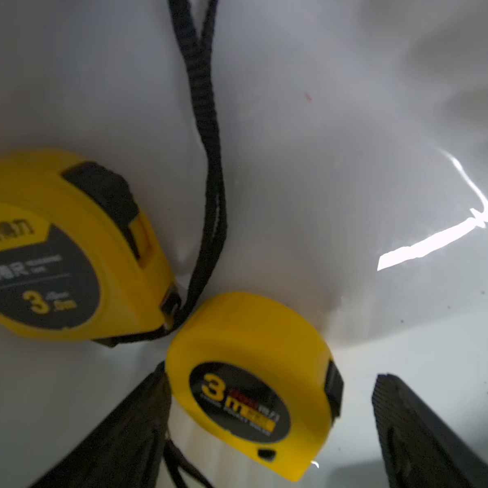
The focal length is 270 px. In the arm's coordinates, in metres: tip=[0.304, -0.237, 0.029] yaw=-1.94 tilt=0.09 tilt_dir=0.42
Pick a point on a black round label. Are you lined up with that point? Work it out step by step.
Black round label: pixel (235, 398)
Where the gripper would land: (274, 391)
Gap right in the image ≈ -0.011 m
Gap up in the image ≈ 0.006 m (measured in the arm's xy plane; from this camera angle, the point appears below the landing spot)
Image right, in the arm's axes = (cos(yaw), sin(yaw)) = (cos(-1.94), sin(-1.94)) = (-0.361, -0.933)
Image up, in the arm's axes = (-sin(yaw), cos(yaw)) = (0.933, -0.361)
Move = gap right · image right + gap up · image up = -0.011 · (-0.361, -0.933) + 0.006 · (0.933, -0.361) = (0.010, 0.008) m
Target = tip + move = (0.304, -0.237) + (0.010, 0.008) = (0.314, -0.229) m
Length of the move = √(0.010² + 0.008²) = 0.013 m
Lined up (within 0.02 m)? 0.013 < 0.02, so yes
